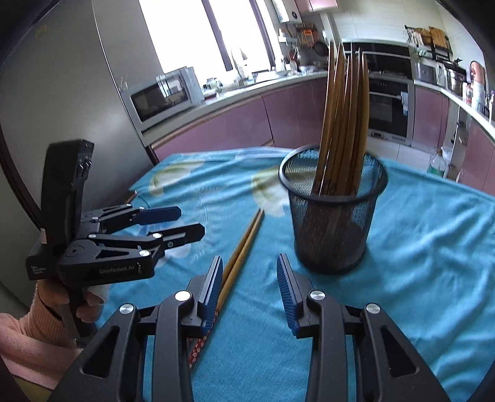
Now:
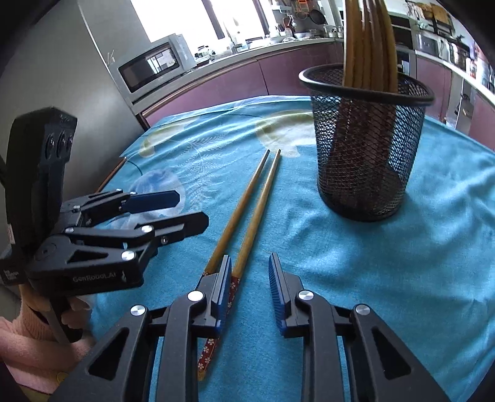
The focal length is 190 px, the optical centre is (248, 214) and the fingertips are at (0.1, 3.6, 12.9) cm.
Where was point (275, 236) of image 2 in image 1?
[257, 282]
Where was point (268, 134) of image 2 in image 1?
[261, 191]
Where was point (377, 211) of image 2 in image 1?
[337, 268]
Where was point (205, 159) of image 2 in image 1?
[208, 209]
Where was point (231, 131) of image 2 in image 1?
[231, 184]
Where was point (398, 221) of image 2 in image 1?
[355, 274]
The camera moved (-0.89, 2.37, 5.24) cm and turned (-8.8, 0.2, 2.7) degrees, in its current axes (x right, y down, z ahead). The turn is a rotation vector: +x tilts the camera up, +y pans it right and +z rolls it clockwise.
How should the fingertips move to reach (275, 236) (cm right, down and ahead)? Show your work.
Same point in image 1: (257, 282)
Lens distortion: too large to triangulate
Estimated depth ~ 14.2 cm
Right of the camera = (x - centre x) * depth / focal length = (275 - 248) * 14.2 / 190 = 2.0 cm
Down from the camera = (y - centre y) * depth / focal length = (236 - 214) * 14.2 / 190 = 1.6 cm
From the fingertips = (right, down, depth) - fingertips = (2.0, 1.6, 14.2) - (0.1, 3.6, 12.9) = (1.9, -2.0, 1.3) cm
Between the fingers? no
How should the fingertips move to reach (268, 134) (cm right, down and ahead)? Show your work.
Same point in image 1: (261, 191)
Lens distortion: too large to triangulate
Estimated depth ~ 23.4 cm
Right of the camera ~ 2.6 cm
Down from the camera ~ -10.4 cm
From the fingertips = (right, down, depth) - fingertips = (2.6, -10.4, 23.4) - (0.1, 3.6, 12.9) = (2.5, -14.0, 10.5) cm
Between the fingers? no
